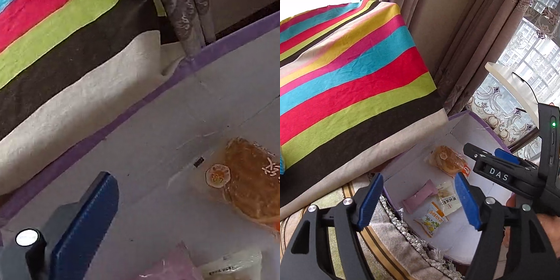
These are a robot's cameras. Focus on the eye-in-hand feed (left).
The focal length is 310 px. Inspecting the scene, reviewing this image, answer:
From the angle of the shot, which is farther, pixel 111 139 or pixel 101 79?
pixel 111 139

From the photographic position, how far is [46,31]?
229 millimetres

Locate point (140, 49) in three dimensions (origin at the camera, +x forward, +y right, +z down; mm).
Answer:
(181, -1, -54)

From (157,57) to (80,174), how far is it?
10.3 cm

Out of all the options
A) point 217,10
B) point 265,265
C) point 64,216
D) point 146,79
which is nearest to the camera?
point 64,216

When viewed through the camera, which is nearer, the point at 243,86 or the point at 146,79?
the point at 146,79

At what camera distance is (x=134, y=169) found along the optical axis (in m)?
0.259

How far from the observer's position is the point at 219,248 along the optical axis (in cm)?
24.7

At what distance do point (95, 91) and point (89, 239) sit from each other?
0.345ft

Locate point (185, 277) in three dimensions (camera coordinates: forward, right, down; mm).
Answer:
(227, 30, 111)

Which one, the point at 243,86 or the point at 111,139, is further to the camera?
the point at 243,86

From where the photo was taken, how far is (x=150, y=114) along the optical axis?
21.9 cm

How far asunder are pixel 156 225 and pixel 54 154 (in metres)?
0.132

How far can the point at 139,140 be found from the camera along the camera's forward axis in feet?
0.766

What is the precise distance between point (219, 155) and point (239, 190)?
0.115 feet

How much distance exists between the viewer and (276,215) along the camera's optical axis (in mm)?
197

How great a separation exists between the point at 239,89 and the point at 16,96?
0.179 metres

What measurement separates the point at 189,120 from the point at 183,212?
87mm

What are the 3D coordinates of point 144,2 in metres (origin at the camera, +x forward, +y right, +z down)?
(0.193, 0.000, -0.091)

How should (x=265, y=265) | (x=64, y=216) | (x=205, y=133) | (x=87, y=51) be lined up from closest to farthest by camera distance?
(x=64, y=216), (x=87, y=51), (x=265, y=265), (x=205, y=133)

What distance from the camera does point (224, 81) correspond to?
0.745 feet

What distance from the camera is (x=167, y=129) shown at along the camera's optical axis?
243 mm

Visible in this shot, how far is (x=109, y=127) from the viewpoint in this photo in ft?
0.675
